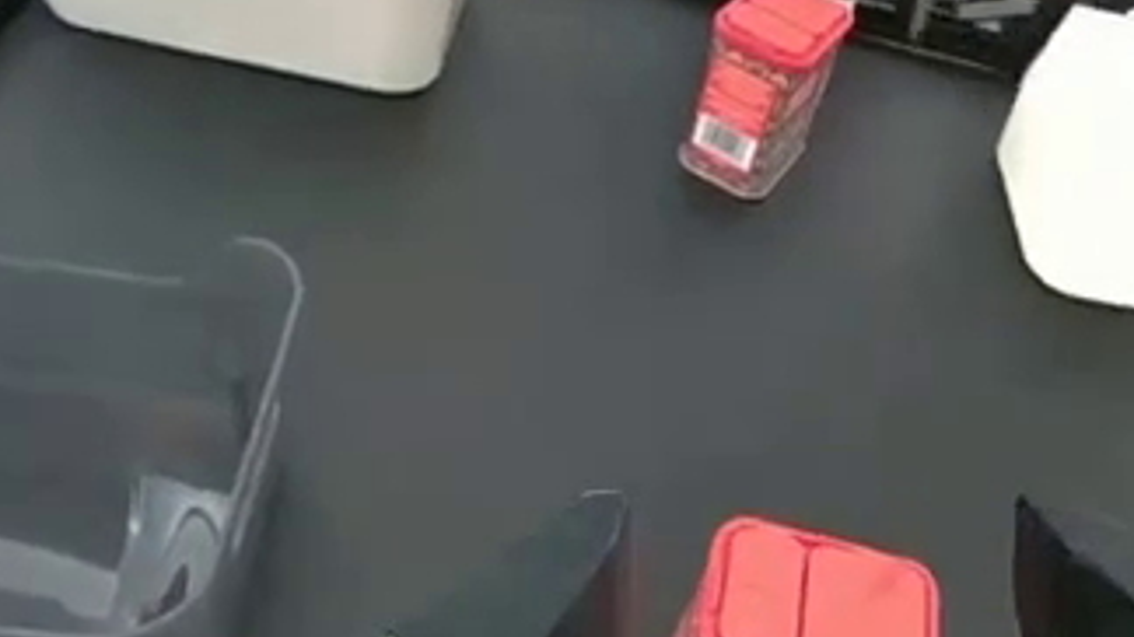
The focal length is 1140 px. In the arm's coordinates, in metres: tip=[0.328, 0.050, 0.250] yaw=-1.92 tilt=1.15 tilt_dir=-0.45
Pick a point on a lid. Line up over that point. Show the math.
Lid: at (820, 610)
Spot straight below the gripper: below the picture
Gap right in the picture ≈ 0.056 m
Gap up in the picture ≈ 0.109 m
Picture right, in the arm's axes = (cos(yaw), sin(yaw)) = (cos(-1.92), sin(-1.92)) = (-0.342, -0.940)
Picture up, in the arm's axes = (-sin(yaw), cos(yaw)) = (0.940, -0.342)
Move = gap right · picture right + gap up · picture up = 0.056 · (-0.342, -0.940) + 0.109 · (0.940, -0.342) = (0.083, -0.090) m
New position = tip + move = (0.328, 0.050) + (0.083, -0.090) = (0.411, -0.040) m
Length of the move = √(0.083² + (-0.090)²) = 0.122 m
Lined up before moving (within 0.02 m)? 0.122 ≥ 0.02, so no
